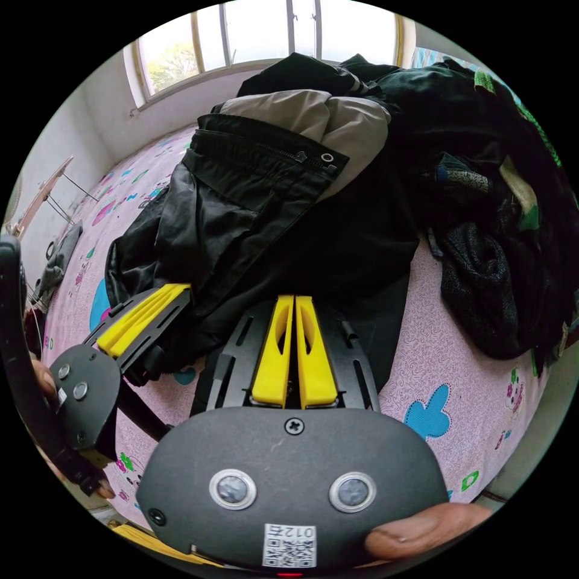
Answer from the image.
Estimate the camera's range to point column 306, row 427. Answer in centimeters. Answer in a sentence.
Looking through the camera, point column 306, row 427 is about 4.2 centimeters away.
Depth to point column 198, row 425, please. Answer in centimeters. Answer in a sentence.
The estimated depth of point column 198, row 425 from the camera is 3.9 centimeters.
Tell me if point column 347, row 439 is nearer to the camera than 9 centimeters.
yes
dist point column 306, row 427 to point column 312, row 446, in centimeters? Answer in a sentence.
As the crow flies, point column 306, row 427 to point column 312, row 446 is 0.6 centimeters.
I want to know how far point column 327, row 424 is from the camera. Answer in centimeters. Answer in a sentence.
The range from the camera to point column 327, row 424 is 4.3 centimeters.
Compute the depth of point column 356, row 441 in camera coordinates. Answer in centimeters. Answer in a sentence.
The camera sees point column 356, row 441 at a depth of 3.8 centimeters.
